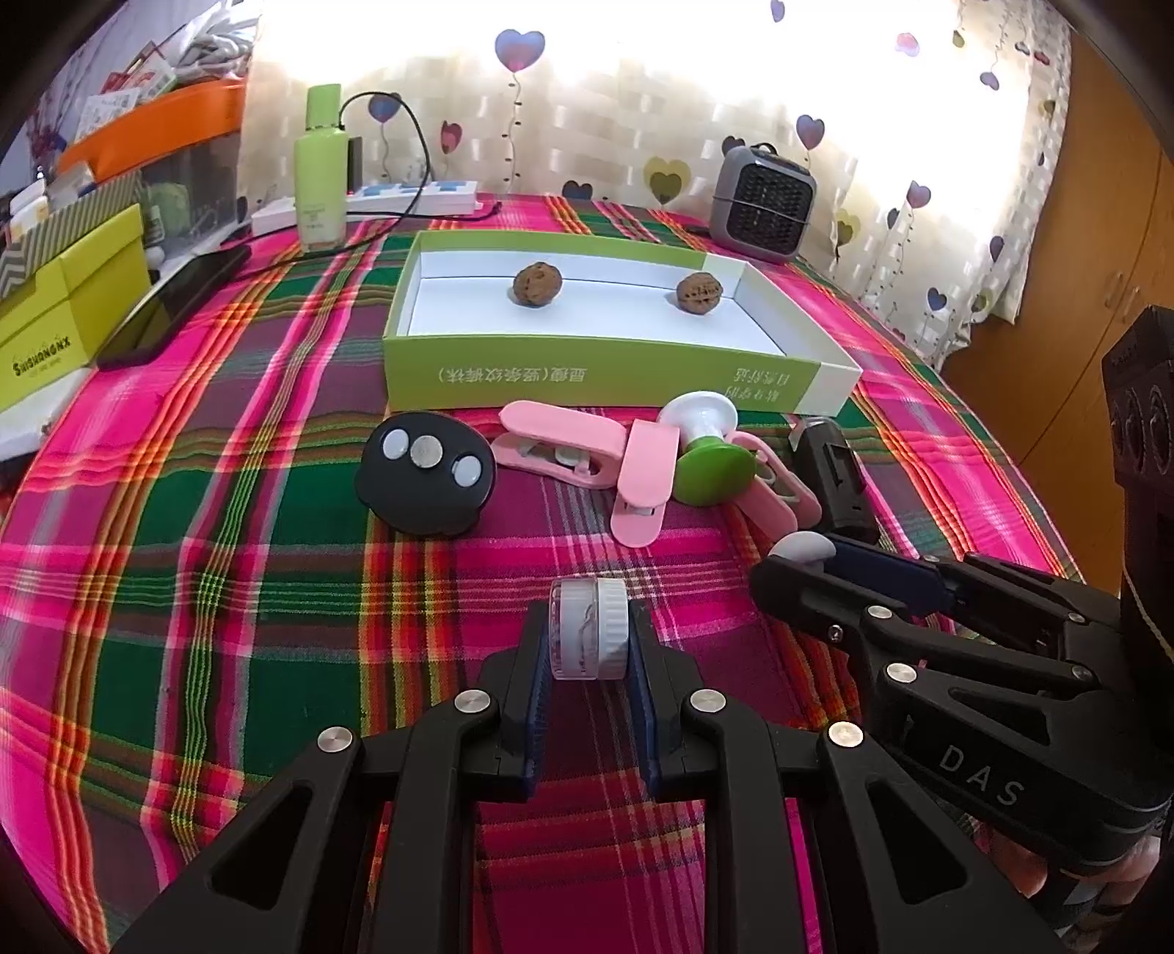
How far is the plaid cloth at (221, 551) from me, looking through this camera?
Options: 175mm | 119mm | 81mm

119mm

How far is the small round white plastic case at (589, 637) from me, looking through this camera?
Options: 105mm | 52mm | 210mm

105mm

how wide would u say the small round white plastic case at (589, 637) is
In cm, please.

2.0cm

